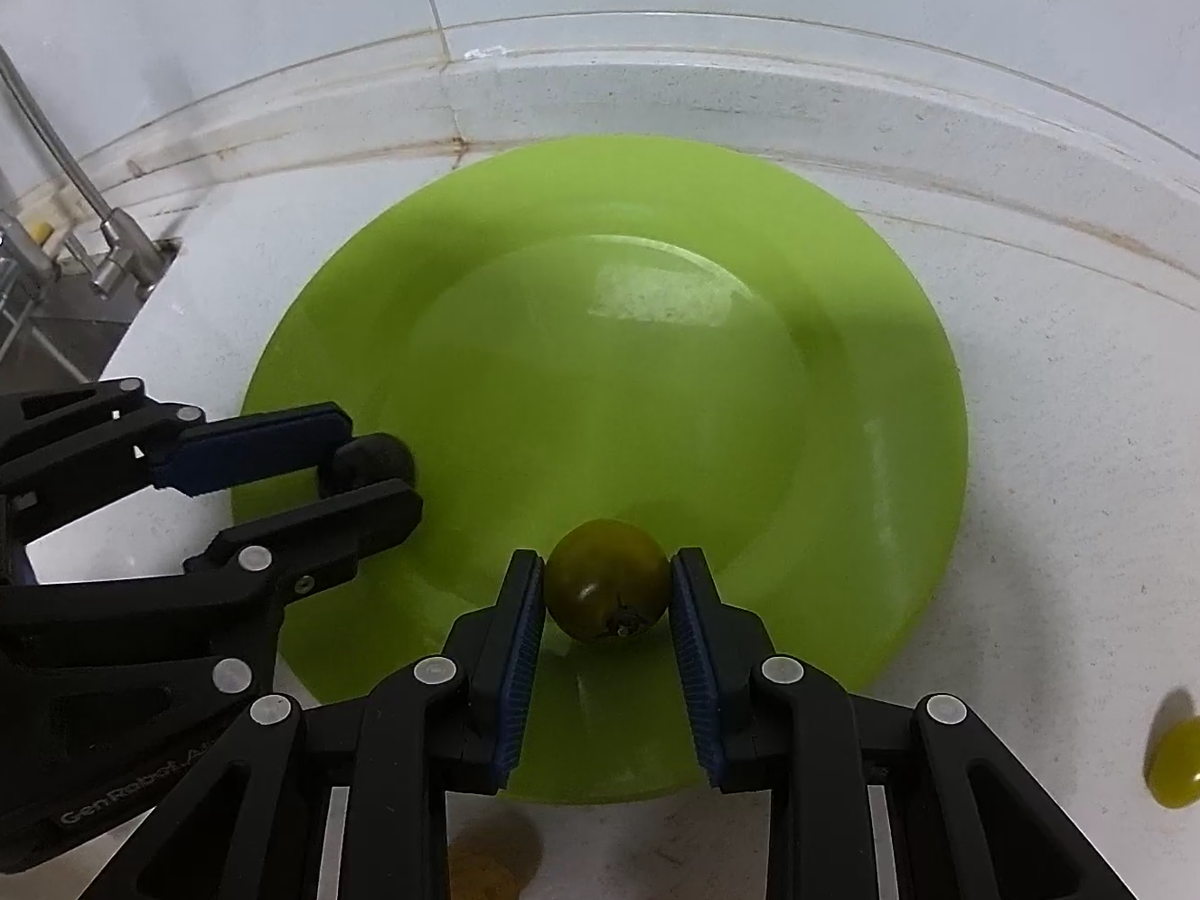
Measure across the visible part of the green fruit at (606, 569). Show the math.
Physical size ≈ 2.5 cm
Endpoints: (606, 520), (606, 639)
Size in the image = 639 - 520 = 119 px
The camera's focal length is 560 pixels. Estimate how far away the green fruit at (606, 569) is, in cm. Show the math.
Depth = focal length · physical size / size in the image = 560 · 2.5 / 119 = 11.8 cm
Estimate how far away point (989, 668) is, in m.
0.110
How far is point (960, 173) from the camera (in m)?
0.190
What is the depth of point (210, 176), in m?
0.288
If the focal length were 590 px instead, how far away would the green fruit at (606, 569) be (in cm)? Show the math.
Depth = focal length · physical size / size in the image = 590 · 2.5 / 119 = 12.4 cm
